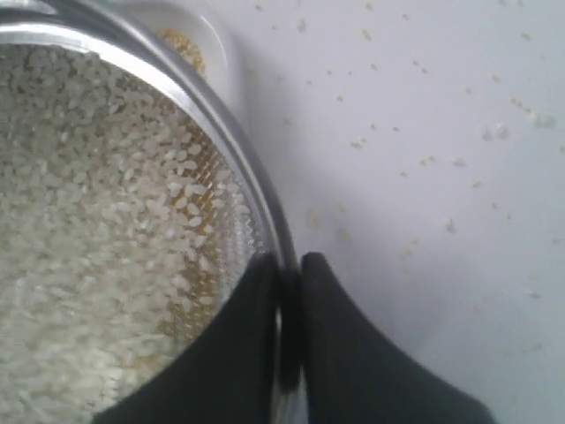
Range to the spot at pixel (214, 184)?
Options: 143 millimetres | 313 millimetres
143 millimetres

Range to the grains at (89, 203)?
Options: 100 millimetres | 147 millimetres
147 millimetres

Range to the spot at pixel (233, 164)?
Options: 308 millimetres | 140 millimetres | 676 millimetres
140 millimetres

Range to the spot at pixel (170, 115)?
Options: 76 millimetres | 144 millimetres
144 millimetres

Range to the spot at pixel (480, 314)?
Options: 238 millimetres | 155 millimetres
155 millimetres

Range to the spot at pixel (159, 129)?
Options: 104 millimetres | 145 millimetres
145 millimetres

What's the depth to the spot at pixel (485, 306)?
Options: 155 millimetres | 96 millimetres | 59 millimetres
155 millimetres

